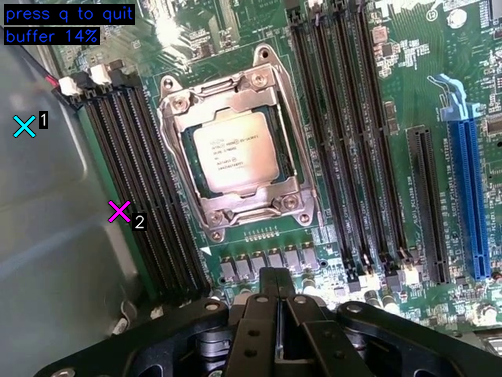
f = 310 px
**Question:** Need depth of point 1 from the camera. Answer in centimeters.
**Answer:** about 15.5 cm

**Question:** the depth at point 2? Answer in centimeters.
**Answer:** about 20.4 cm

